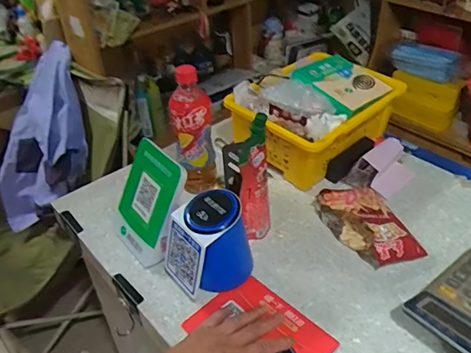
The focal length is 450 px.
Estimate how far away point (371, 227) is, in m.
0.639
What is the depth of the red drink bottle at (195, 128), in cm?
72.1
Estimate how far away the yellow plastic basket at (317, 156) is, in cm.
81.6
